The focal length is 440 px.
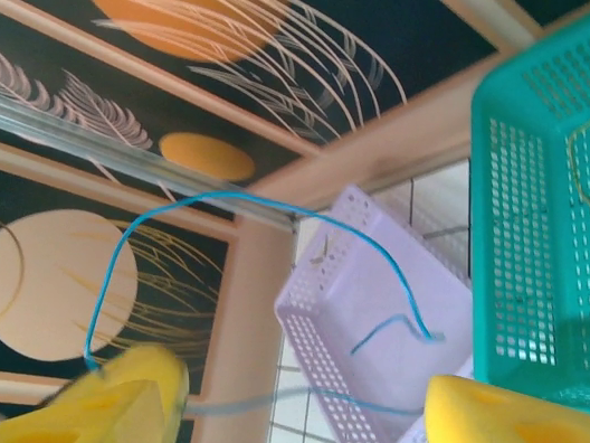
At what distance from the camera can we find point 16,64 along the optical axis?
0.611 metres

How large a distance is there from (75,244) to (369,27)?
1.928 feet

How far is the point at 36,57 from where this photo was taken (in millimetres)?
591

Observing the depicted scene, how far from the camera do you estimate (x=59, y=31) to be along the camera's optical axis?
53.8 centimetres

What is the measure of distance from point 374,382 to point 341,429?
9.2cm

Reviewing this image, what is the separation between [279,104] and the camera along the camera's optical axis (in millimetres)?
624

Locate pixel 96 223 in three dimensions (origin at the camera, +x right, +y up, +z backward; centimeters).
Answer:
(-35.4, -0.3, -77.6)

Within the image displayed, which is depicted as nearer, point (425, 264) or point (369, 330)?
point (425, 264)

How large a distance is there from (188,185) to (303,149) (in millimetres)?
270

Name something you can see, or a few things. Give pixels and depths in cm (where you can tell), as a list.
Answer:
- blue cable (224, 196)
- teal basket (551, 244): 46.9 cm

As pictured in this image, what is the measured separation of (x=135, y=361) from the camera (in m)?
0.172

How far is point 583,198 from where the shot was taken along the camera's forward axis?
1.527ft

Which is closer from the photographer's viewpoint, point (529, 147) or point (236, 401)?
point (529, 147)

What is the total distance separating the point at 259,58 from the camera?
54.0 centimetres

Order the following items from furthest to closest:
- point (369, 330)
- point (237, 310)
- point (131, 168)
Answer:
1. point (237, 310)
2. point (131, 168)
3. point (369, 330)

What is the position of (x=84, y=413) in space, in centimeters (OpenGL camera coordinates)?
(-3.6, -3.2, -7.2)

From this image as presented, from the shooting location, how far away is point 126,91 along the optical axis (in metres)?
0.641
